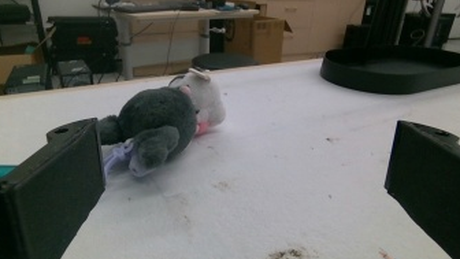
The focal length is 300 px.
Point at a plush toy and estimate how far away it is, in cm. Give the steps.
Pixel: (169, 113)
Opposite edges: (137, 95), (179, 153)
Apparent size = √((179 − 137)² + (153 − 95)²) = 72 px
True size ≈ 5.6 cm
Distance = focal length × true size ÷ apparent size = 300 × 5.6 ÷ 72 = 23.3 cm
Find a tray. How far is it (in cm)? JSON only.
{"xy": [360, 70], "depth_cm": 41.7}
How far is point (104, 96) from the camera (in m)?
0.380
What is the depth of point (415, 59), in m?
0.595
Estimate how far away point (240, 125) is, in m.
0.314
